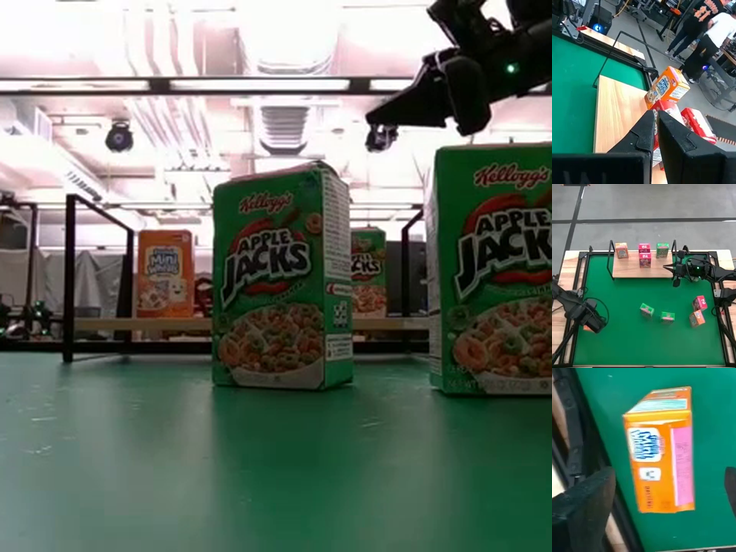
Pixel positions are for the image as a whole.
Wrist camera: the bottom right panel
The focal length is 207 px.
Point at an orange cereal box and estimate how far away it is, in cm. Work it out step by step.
Pixel: (659, 450)
Endpoints: (629, 451), (692, 449)
Size in the image = √((692 − 629)² + (451 − 449)²) = 63 px
Physical size ≈ 3.8 cm
Depth = focal length × physical size / size in the image = 207 × 3.8 / 63 = 12.5 cm
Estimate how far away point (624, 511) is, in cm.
29.0
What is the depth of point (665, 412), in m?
0.119
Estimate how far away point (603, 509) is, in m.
0.087
